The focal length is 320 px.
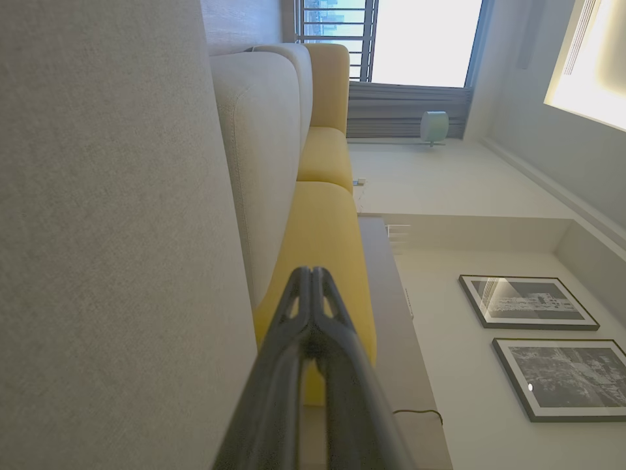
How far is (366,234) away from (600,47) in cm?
221.3

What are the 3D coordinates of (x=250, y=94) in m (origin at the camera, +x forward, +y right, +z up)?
(0.680, -0.131, 0.295)

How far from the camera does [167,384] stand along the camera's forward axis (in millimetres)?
250

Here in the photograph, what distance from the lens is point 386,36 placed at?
137.82 inches

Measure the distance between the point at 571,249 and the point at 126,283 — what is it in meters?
2.512

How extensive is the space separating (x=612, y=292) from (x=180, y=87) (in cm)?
227.4

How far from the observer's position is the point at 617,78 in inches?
83.15

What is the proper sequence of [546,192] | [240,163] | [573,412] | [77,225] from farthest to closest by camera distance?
[546,192]
[573,412]
[240,163]
[77,225]

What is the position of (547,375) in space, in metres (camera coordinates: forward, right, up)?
(1.326, 1.012, -0.606)

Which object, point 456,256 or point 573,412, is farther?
point 456,256

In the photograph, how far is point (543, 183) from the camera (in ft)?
8.488

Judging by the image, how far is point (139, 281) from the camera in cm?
21.3

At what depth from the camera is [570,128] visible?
2484 mm

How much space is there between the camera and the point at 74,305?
6.28 inches

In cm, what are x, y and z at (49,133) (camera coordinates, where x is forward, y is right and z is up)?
(14.4, -12.2, 4.7)

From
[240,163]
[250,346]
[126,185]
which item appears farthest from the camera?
[240,163]

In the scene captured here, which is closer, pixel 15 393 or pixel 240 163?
pixel 15 393

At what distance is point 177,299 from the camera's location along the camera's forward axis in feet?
0.866

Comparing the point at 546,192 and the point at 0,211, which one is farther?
the point at 546,192

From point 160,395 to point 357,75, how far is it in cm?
398.1

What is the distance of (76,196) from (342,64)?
2919 millimetres

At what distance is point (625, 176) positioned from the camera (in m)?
1.978

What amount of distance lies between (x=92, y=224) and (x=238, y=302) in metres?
0.304
